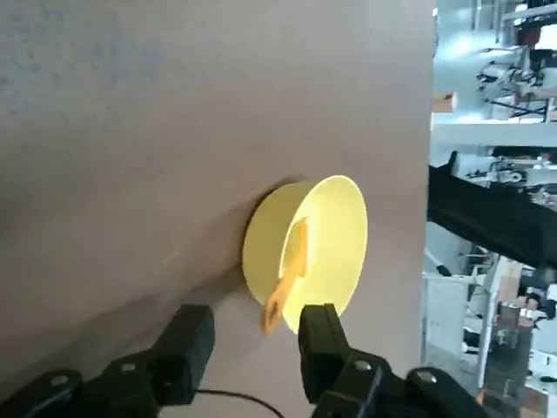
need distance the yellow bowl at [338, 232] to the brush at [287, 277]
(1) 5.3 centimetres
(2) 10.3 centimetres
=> 2
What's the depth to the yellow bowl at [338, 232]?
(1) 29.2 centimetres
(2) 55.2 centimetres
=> 1
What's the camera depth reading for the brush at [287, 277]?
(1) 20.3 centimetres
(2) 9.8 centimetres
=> 1
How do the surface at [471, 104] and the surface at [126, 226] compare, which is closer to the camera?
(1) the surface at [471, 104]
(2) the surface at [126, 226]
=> 2
